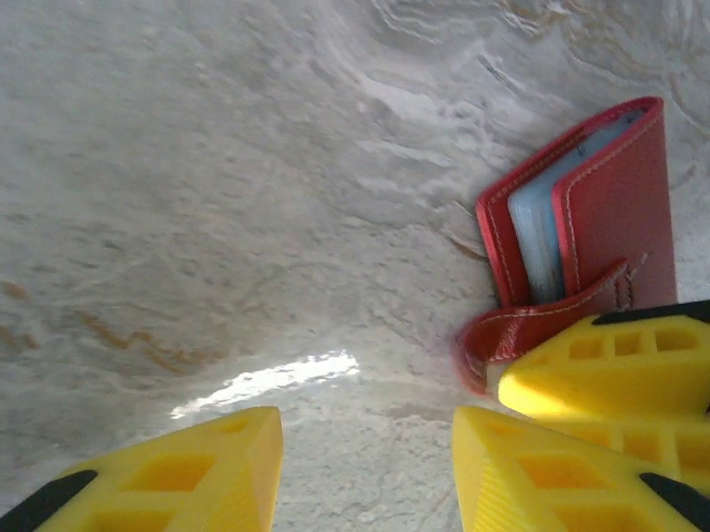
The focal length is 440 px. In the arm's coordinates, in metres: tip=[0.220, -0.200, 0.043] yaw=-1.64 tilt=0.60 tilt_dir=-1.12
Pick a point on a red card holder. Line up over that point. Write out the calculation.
Red card holder: at (610, 204)
Where the gripper would land: (305, 375)
Gap right in the image ~ 0.098 m
Gap up in the image ~ 0.047 m
Image right, in the arm's axes = (cos(yaw), sin(yaw)) = (cos(-1.64), sin(-1.64)) = (-0.069, -0.998)
Image up, in the arm's axes = (-sin(yaw), cos(yaw)) = (0.998, -0.069)
Move = gap right * image right + gap up * image up = 0.098 * (-0.069, -0.998) + 0.047 * (0.998, -0.069) = (0.040, -0.101) m
New position = tip + move = (0.220, -0.200) + (0.040, -0.101) = (0.260, -0.301) m
Length of the move = sqrt(0.040**2 + (-0.101)**2) = 0.109 m
Lined up to begin with (within 0.02 m)? 0.109 >= 0.02, so no
